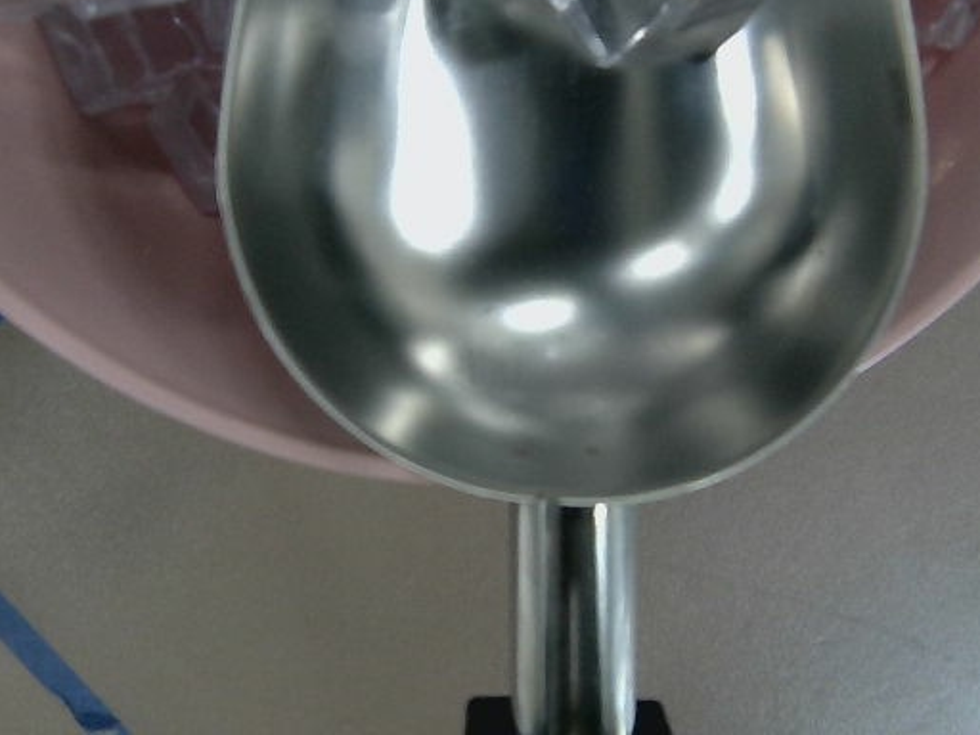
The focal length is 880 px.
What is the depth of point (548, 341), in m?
0.139
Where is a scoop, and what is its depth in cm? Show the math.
Location: (571, 284)
Edge pixels: (240, 275), (902, 275)
Size in pixels = 902 - 240 = 662 px
True size: about 9.8 cm
Distance from the camera = focal length * true size / size in pixels = 880 * 9.8 / 662 = 13.0 cm
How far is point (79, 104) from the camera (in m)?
0.150
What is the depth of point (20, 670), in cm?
25.3
